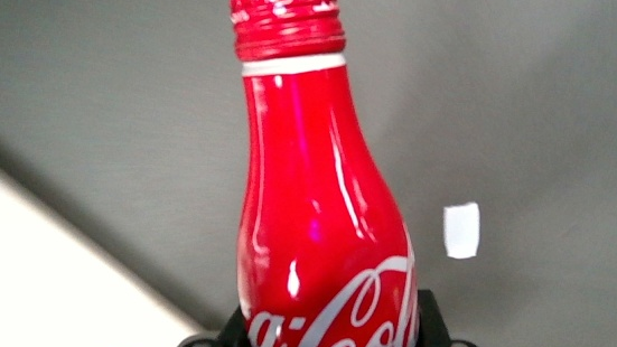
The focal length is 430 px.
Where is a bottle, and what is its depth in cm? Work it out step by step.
Position in the image: (329, 296)
Opposite edges: (243, 207), (393, 198)
Size in pixels = sqrt((393 - 243)^2 + (207 - 198)^2) = 150 px
Physical size: about 4.0 cm
Distance = focal length * physical size / size in pixels = 430 * 4.0 / 150 = 11.5 cm
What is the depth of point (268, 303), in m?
0.110
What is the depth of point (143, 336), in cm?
21.8
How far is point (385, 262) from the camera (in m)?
0.112
